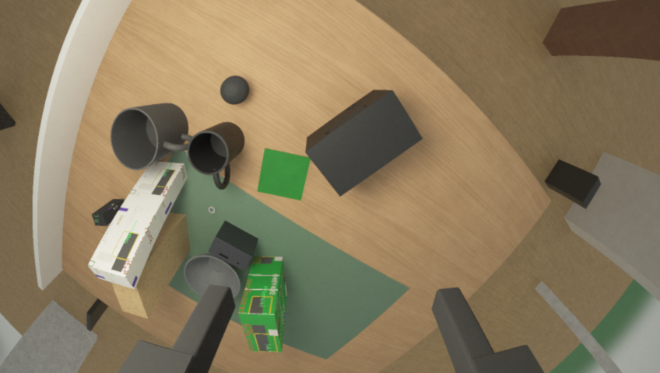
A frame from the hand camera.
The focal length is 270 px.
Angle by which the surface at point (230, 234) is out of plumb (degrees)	0
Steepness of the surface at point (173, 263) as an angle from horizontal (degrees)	90
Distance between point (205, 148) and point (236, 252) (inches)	7
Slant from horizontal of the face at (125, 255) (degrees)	69
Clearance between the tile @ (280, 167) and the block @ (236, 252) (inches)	3
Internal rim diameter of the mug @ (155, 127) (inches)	4
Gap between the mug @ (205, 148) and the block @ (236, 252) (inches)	4
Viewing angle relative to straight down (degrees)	21
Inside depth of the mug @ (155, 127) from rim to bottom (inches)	4
